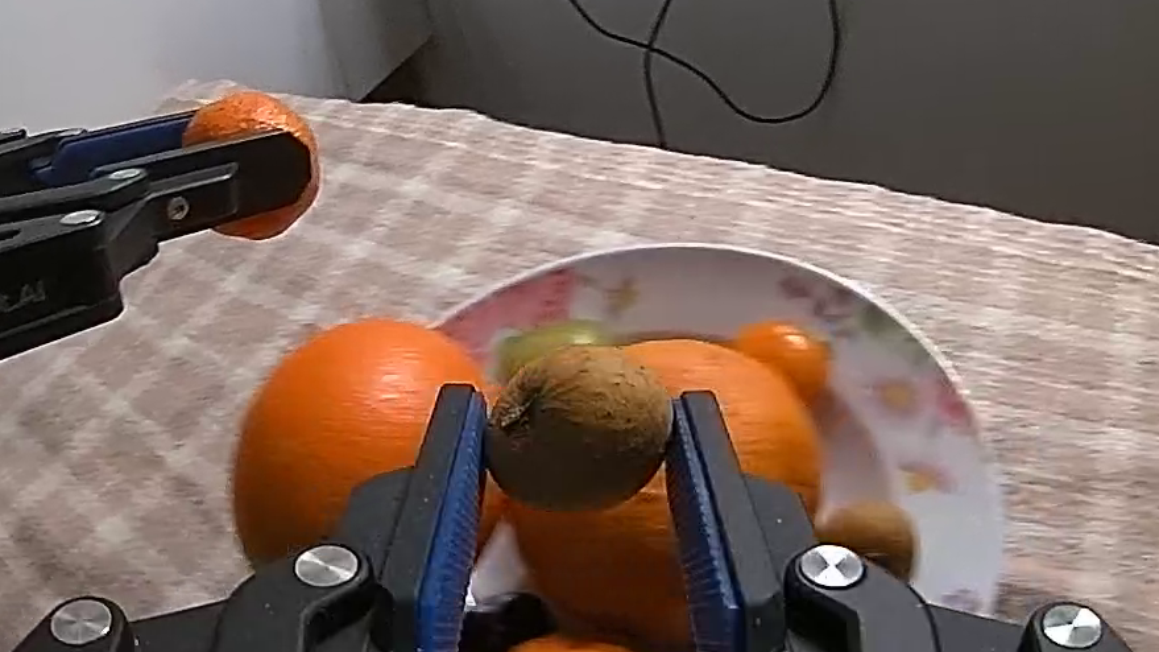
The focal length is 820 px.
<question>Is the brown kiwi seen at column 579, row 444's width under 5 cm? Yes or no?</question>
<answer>yes</answer>
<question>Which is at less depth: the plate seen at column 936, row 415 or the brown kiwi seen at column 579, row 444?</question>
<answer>It's the brown kiwi.</answer>
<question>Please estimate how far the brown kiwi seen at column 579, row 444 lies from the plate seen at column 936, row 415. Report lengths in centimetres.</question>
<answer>Looks like 12.5 cm.</answer>
